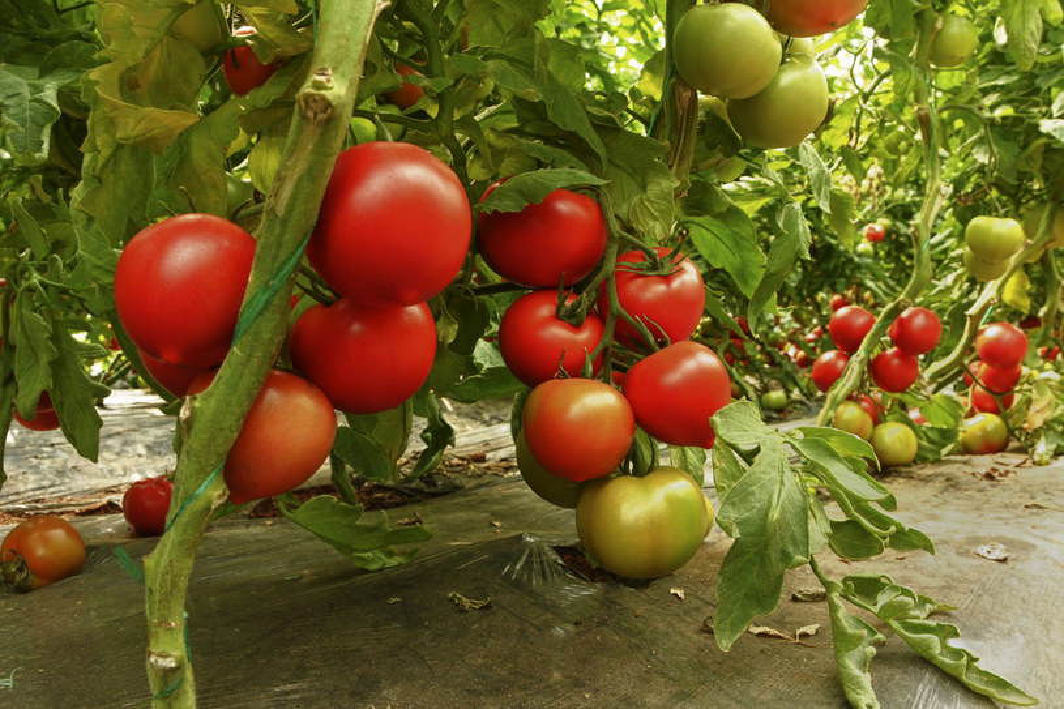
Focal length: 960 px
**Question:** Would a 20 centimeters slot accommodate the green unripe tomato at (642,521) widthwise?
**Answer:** Yes.

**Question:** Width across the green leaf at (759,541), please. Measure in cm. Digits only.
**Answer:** 5.2

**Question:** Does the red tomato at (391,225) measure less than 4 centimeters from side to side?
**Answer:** No.

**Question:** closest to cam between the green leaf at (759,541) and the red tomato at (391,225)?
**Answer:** red tomato

